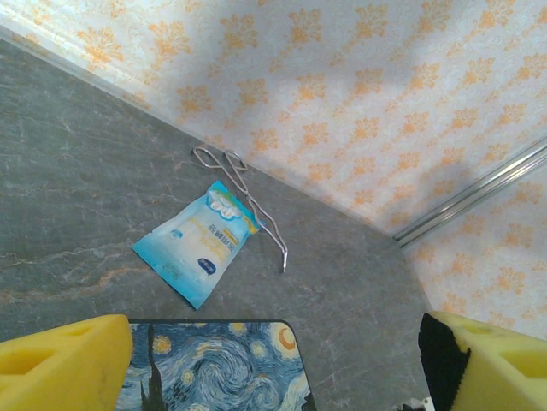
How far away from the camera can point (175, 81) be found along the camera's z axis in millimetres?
505

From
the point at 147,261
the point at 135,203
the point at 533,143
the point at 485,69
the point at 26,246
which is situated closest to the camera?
the point at 26,246

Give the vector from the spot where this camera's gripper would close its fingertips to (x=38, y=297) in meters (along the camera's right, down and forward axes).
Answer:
(-0.185, 0.038, 0.170)

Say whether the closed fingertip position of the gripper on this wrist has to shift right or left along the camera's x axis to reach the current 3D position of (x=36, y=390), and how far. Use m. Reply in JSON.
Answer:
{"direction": "left", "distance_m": 0.044}

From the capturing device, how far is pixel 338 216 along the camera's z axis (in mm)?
706

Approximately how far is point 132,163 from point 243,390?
293 mm

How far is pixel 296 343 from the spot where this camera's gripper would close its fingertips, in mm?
235

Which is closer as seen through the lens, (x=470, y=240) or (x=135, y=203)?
(x=135, y=203)

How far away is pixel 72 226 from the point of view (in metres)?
0.32

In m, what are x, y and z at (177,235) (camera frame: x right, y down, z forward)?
(-0.105, 0.033, 0.382)

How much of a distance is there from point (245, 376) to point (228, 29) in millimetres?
429

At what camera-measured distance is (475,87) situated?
0.58 m

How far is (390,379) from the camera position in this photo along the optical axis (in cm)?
49.0

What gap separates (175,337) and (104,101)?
1.151 ft

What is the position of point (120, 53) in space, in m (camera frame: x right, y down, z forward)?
(-0.207, -0.213, 0.465)

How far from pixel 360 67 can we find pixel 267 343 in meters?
0.44

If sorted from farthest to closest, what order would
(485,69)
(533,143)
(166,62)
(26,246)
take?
1. (533,143)
2. (485,69)
3. (166,62)
4. (26,246)

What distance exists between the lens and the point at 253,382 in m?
0.26

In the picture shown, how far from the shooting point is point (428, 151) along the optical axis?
2.248 ft

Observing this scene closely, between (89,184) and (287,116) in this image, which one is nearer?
(89,184)

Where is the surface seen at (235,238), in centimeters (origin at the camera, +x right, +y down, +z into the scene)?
(-4.3, 4.1, 43.1)

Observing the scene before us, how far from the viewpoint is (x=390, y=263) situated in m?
0.73

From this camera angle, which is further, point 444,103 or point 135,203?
point 444,103

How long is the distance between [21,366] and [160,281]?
0.908ft

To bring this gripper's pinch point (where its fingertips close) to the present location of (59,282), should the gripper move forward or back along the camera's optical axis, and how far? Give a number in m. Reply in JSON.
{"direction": "forward", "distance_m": 0.187}

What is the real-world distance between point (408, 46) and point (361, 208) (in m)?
0.37

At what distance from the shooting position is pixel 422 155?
68.9 cm
